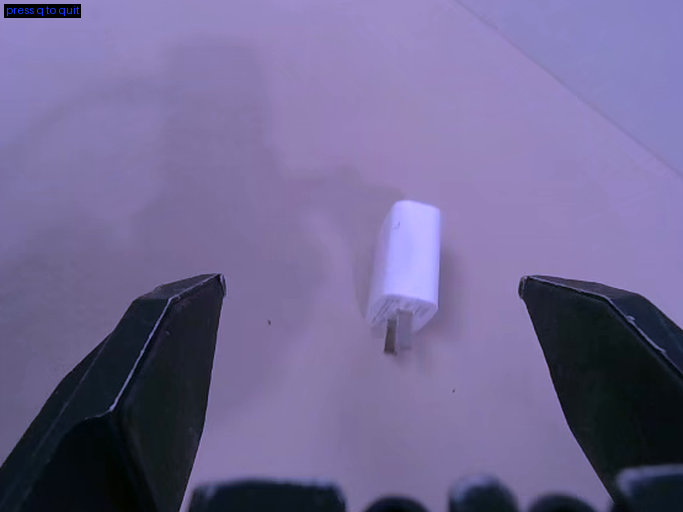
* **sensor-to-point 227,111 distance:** 0.267 metres
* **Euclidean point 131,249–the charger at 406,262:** 0.123 metres
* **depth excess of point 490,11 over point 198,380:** 0.298 metres
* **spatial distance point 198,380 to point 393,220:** 0.155 metres
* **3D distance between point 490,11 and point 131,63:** 0.281 metres
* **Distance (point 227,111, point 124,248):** 0.098 metres
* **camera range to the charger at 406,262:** 0.213 metres
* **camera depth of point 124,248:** 0.217 metres
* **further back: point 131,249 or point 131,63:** point 131,63
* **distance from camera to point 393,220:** 0.229 metres
